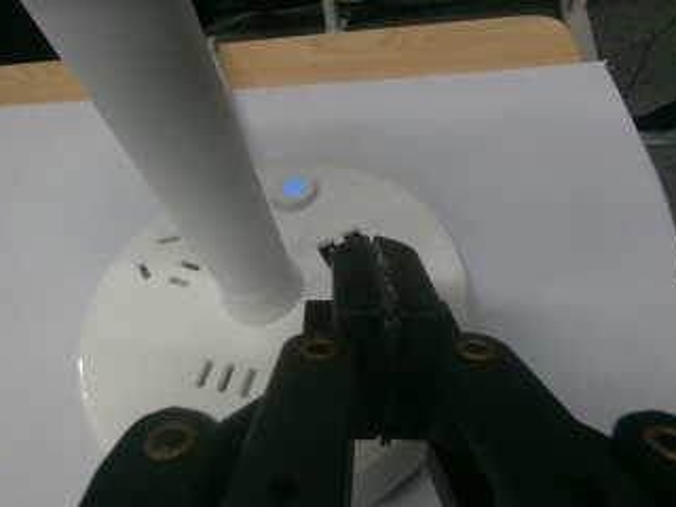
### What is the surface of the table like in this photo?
It is a wooden table mostly covered by a plain white sheet.

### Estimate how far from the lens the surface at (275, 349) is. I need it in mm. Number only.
125

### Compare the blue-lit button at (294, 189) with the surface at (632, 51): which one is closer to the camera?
blue-lit button at (294, 189)

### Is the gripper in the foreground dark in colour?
Yes, it is.

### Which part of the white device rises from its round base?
A thick white post

